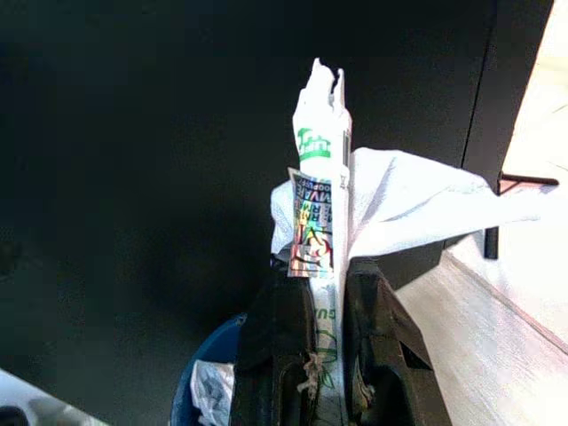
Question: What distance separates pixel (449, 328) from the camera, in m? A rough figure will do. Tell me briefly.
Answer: Maybe 0.75 meters.

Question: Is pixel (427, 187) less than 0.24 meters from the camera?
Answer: yes

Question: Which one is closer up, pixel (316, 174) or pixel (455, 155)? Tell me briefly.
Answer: Pixel (316, 174), by the look of it.

